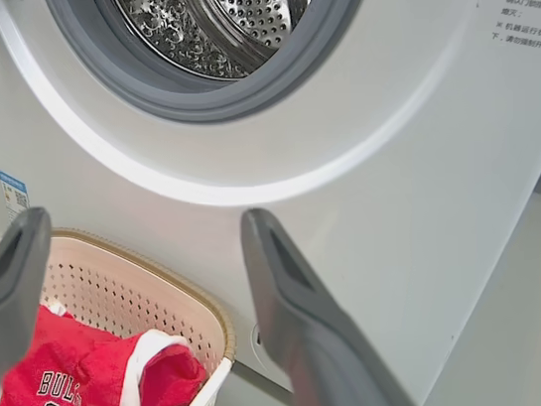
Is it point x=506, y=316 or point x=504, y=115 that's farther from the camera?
point x=506, y=316
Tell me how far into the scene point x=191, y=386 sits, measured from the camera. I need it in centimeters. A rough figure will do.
45 centimeters
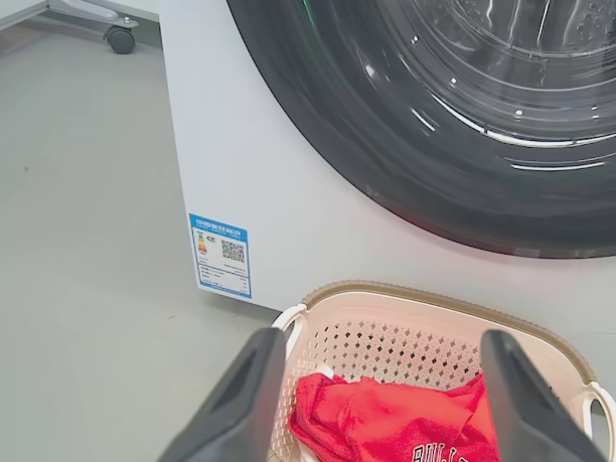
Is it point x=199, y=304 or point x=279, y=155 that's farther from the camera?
point x=199, y=304
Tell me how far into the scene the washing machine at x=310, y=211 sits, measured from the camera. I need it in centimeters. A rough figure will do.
48 centimeters
